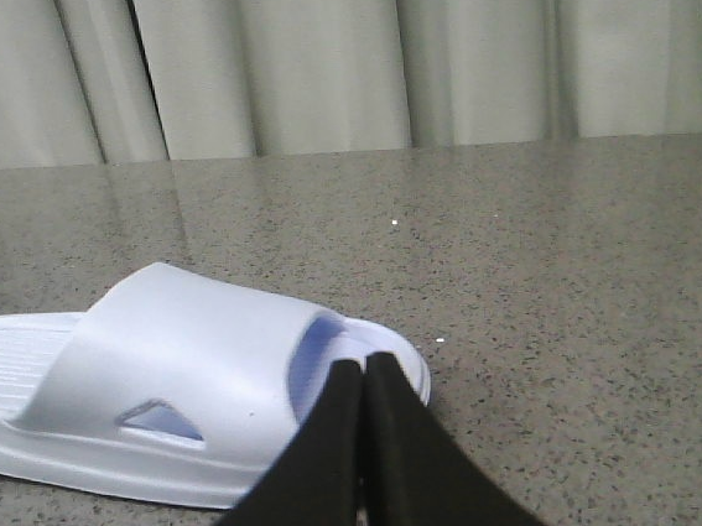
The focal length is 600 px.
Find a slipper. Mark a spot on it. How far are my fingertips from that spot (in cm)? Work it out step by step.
Where the fingertips would meet: at (368, 400), depth ≈ 11.7 cm
Slipper: at (166, 394), depth ≈ 20.7 cm
Ahead = object depth - fingertip depth = 20.7 - 11.7 = 9.0 cm
Right of the fingertips ≈ -6.8 cm
Down from the fingertips ≈ 2.2 cm
Distance = sqrt(ahead^2 + right^2 + down^2) = sqrt(9.0^2 + (-6.8)^2 + 2.2^2) = 11.5 cm
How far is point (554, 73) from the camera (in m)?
0.60
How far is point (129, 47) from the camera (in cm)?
61.6
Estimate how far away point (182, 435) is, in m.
0.21
